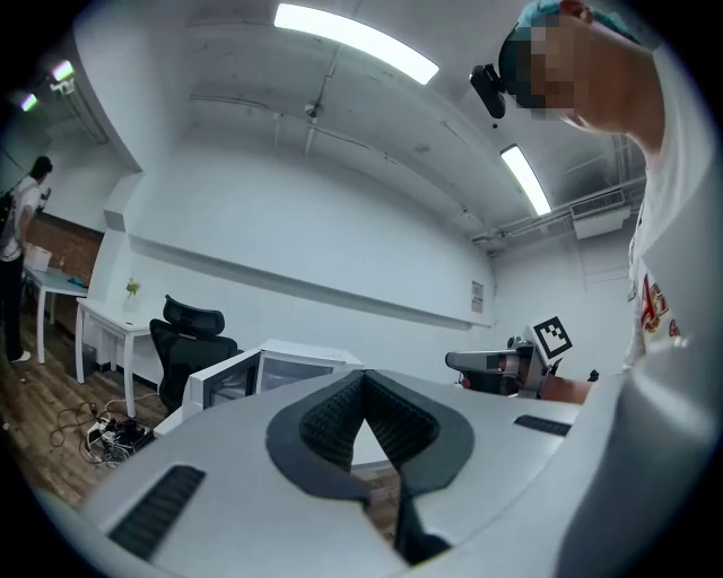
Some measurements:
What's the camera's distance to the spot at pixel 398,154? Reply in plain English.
The spot at pixel 398,154 appears at a camera distance of 1.768 m.
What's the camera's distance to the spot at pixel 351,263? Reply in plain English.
The spot at pixel 351,263 appears at a camera distance of 1.813 m.
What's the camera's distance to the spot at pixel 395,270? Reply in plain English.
The spot at pixel 395,270 appears at a camera distance of 2.023 m.
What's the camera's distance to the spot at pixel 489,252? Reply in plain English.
The spot at pixel 489,252 appears at a camera distance of 3.004 m.
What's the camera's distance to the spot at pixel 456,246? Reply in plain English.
The spot at pixel 456,246 appears at a camera distance of 2.604 m.
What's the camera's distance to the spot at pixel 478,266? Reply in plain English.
The spot at pixel 478,266 appears at a camera distance of 2.802 m.
